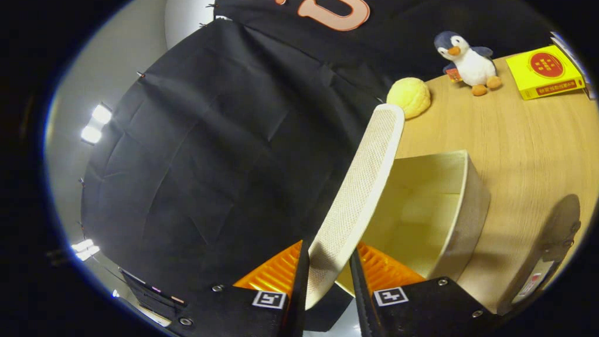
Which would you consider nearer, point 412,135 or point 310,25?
point 412,135

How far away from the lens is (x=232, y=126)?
0.90 meters

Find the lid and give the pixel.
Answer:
(357, 203)

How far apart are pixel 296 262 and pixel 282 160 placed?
2.896 ft

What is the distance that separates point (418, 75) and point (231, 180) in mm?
1110

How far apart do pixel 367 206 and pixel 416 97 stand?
591mm

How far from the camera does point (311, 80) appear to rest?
1.01 m

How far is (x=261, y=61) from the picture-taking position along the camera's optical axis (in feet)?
3.05

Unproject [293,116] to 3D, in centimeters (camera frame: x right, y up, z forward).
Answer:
(-3.5, 32.5, 101.5)

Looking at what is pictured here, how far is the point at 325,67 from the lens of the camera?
39.23 inches

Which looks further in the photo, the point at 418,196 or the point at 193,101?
the point at 193,101

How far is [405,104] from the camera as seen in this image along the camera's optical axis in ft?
1.76

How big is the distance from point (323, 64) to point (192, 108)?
0.80 meters

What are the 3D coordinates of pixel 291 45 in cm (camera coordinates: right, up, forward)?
(-7.9, 85.8, 94.9)

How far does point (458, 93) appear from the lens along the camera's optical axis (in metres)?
0.42

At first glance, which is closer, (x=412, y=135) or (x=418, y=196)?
(x=418, y=196)

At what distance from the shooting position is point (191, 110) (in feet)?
2.70

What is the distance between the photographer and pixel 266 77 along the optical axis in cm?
94.8
